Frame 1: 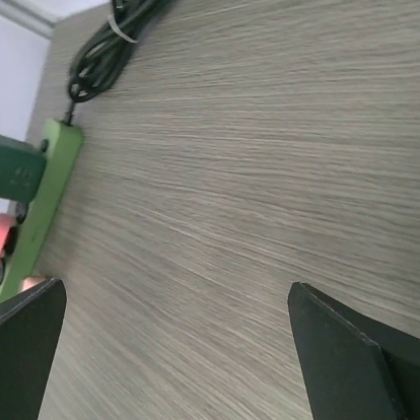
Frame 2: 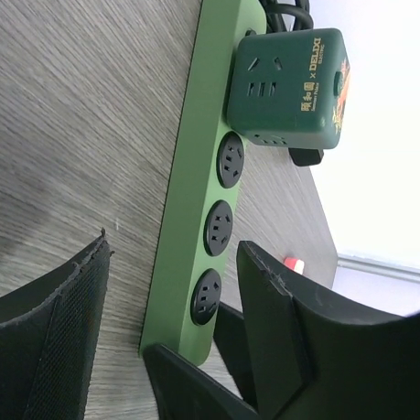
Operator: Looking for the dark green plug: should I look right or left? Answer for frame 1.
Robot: Left
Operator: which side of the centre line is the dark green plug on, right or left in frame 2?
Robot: Right
